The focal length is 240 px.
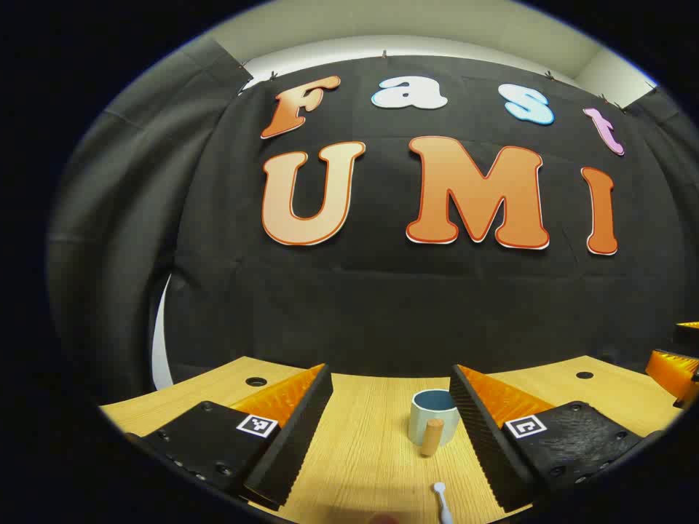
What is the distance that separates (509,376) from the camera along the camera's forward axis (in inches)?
16.58

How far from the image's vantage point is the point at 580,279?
0.378 m

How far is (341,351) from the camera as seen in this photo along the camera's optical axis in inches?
21.71

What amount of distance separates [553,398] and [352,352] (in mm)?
510

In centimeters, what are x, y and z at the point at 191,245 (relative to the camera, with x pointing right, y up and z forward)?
(-52.0, 6.2, 62.9)

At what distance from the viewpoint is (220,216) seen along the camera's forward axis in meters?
0.653

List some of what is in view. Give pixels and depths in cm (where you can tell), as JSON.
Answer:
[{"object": "toothbrush", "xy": [440, 491]}, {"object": "short cylindrical cup", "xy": [433, 411], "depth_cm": 23.8}, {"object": "wood-grain desktop", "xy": [373, 451]}]

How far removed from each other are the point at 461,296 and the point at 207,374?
703 millimetres

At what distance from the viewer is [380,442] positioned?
0.271 meters

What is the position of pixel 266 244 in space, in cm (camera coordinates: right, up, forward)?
(-23.3, 5.4, 61.8)

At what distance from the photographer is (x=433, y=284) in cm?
51.4

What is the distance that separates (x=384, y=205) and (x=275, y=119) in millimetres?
562

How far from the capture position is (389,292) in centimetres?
53.3

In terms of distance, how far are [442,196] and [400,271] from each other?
23.0 centimetres

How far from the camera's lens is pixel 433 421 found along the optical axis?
0.710 ft
